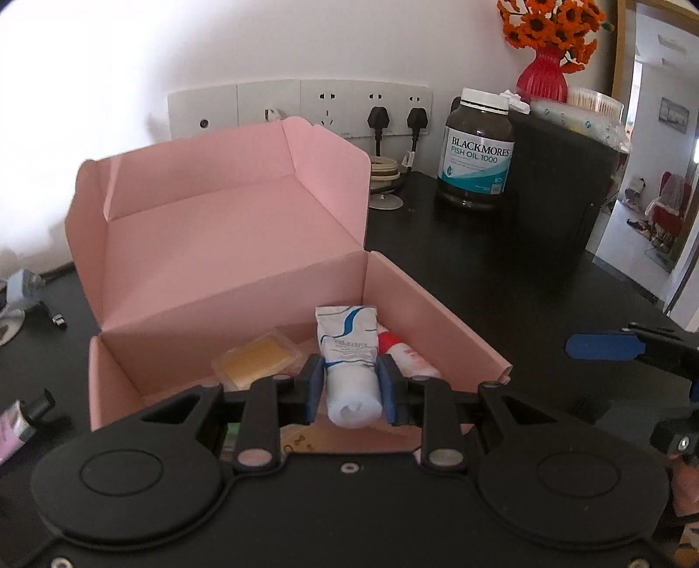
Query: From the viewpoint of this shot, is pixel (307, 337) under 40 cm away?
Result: yes
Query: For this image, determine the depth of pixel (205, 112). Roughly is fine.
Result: The camera is 0.32 m from pixel (205, 112).
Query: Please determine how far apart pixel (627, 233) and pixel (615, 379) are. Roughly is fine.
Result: Approximately 0.55 m.
